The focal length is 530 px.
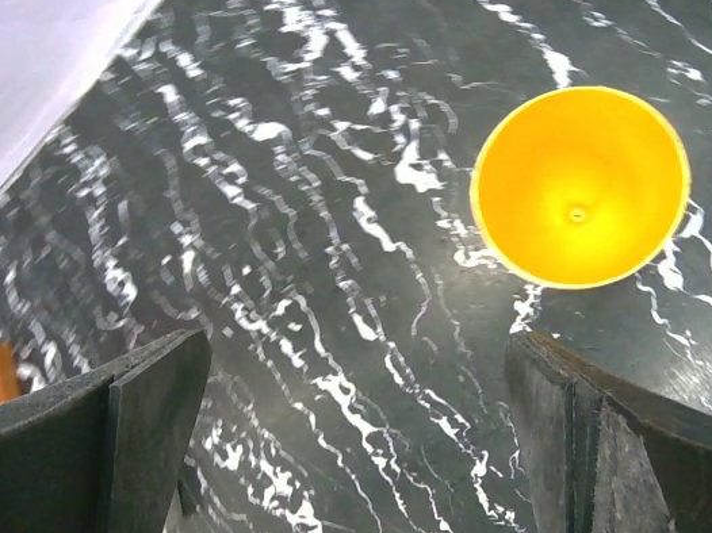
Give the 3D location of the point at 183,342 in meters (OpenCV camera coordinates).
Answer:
(-0.043, 0.019, 0.135)

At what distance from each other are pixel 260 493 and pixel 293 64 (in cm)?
37.3

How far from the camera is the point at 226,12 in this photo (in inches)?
18.80

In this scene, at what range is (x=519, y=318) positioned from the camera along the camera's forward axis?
1.250ft

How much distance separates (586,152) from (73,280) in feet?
1.659

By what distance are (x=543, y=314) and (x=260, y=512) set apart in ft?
0.995

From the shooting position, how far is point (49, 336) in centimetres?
57.4

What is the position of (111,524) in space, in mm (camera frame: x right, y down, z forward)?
(-44, 47, 97)

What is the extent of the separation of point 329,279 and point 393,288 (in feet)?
0.184

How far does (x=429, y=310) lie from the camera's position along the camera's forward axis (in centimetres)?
40.8

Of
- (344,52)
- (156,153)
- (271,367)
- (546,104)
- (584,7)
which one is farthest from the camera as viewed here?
(156,153)

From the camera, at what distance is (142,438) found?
110mm

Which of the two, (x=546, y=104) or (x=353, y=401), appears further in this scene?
(x=353, y=401)

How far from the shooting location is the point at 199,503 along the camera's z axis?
498 millimetres

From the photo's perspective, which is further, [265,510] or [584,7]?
[265,510]

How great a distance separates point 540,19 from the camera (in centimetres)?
37.2

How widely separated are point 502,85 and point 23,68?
0.447 metres

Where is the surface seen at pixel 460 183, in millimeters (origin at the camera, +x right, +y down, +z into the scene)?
(79, -62, 397)

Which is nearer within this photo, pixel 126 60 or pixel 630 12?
pixel 630 12

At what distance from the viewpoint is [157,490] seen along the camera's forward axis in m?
0.118

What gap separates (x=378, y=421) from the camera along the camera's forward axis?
1.397 feet

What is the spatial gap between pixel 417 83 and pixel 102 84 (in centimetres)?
32.7

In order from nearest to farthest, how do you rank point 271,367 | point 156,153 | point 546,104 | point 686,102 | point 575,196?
point 546,104 < point 575,196 < point 686,102 < point 271,367 < point 156,153
